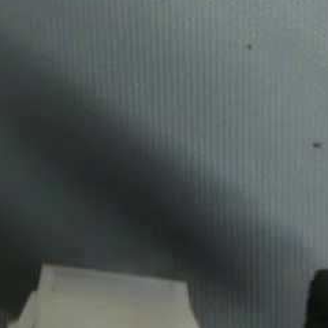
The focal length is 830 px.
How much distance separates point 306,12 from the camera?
13.1 centimetres

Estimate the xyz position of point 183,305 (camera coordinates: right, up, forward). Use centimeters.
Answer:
(0.3, -2.4, 14.5)

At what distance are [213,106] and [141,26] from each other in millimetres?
18

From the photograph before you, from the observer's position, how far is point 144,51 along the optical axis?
13.3 cm

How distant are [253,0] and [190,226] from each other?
39 mm

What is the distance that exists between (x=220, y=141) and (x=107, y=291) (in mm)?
32

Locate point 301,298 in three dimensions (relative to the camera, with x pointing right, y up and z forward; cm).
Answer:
(2.3, -2.3, 14.7)

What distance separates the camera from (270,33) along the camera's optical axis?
0.132 metres

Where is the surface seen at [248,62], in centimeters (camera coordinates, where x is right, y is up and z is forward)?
(1.3, 1.6, 13.3)

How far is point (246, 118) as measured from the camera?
0.136 meters

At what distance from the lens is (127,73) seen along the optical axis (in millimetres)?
134

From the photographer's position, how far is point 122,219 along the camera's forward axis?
142 millimetres

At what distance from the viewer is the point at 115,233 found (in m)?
0.143

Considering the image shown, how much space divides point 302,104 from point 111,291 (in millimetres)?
44

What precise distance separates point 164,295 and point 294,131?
0.115 ft

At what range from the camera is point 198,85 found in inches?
5.30

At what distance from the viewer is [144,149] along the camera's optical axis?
0.138 meters

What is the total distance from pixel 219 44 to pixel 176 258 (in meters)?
0.038
